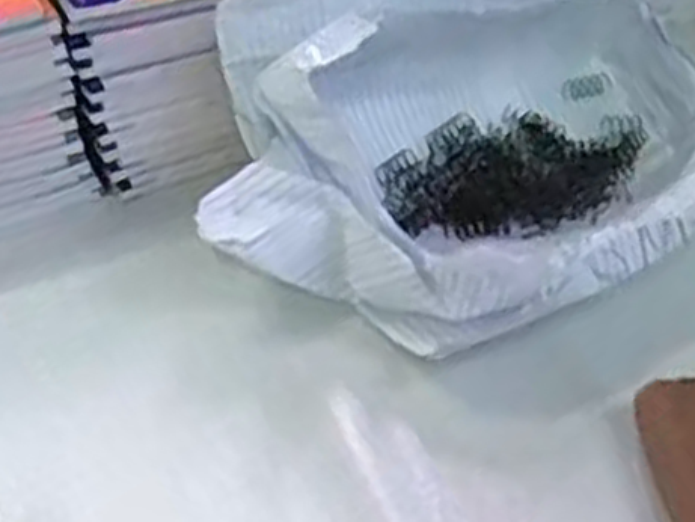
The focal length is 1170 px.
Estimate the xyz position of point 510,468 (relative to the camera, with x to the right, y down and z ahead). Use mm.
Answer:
(74, 94, 528)

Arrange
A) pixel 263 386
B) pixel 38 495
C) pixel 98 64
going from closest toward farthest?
1. pixel 38 495
2. pixel 263 386
3. pixel 98 64

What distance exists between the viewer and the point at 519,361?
1.891 feet

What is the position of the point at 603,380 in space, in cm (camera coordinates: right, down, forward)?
(12.7, 6.0, 57.4)

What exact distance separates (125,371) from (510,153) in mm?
262

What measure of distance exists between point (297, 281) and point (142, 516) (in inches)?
5.85

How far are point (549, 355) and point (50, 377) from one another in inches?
9.51

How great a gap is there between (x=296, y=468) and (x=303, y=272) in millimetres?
111

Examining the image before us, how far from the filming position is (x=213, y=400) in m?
0.557

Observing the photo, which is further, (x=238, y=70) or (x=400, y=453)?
(x=238, y=70)

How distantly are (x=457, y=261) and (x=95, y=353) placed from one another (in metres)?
0.181

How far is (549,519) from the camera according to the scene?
504mm

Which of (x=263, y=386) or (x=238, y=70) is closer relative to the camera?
(x=263, y=386)

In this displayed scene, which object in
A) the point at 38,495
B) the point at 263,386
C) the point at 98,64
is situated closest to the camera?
the point at 38,495

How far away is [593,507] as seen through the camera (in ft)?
1.663

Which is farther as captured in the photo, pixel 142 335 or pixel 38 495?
pixel 142 335

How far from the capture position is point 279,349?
1.919 feet

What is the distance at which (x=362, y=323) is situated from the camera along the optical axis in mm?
592

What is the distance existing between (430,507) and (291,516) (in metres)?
0.060

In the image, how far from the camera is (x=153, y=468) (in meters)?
0.524

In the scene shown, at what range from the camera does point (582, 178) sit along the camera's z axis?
68.3cm

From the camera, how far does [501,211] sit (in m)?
0.651

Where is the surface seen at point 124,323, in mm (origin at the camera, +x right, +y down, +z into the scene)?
(-111, 31, 593)
